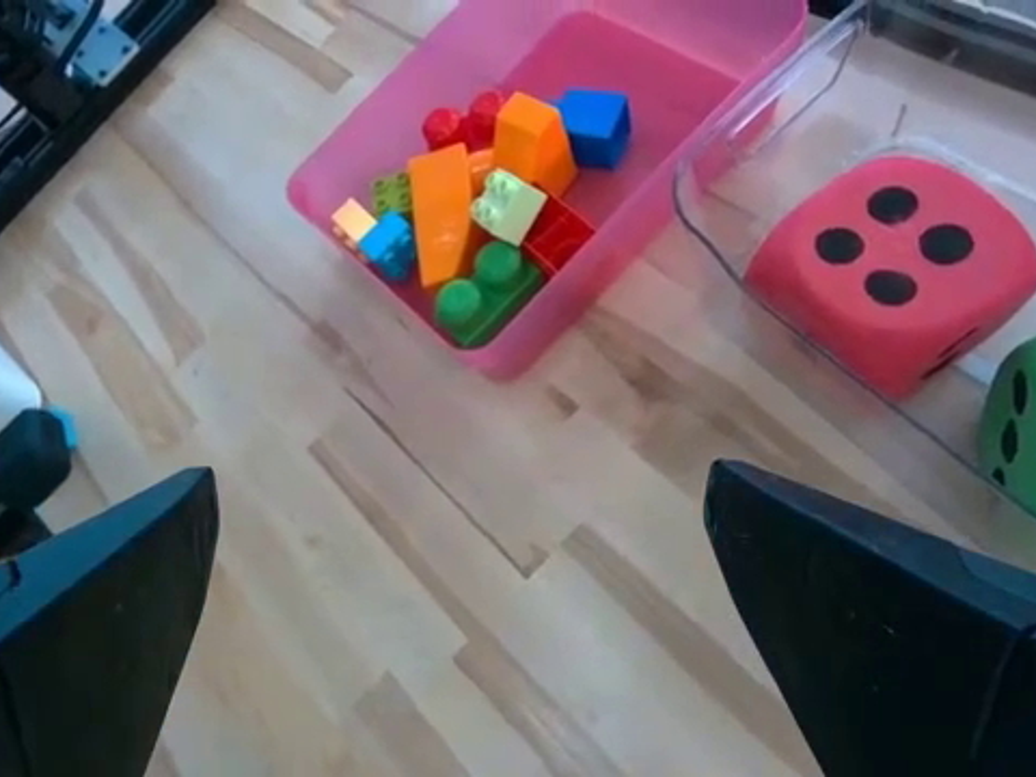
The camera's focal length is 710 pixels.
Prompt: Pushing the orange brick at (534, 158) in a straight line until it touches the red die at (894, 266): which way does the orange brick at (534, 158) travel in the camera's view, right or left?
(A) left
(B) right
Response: B

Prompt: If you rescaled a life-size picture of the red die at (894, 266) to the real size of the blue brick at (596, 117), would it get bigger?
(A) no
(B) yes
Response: A

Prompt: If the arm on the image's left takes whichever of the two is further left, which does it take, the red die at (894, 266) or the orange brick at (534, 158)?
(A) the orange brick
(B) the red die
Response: A

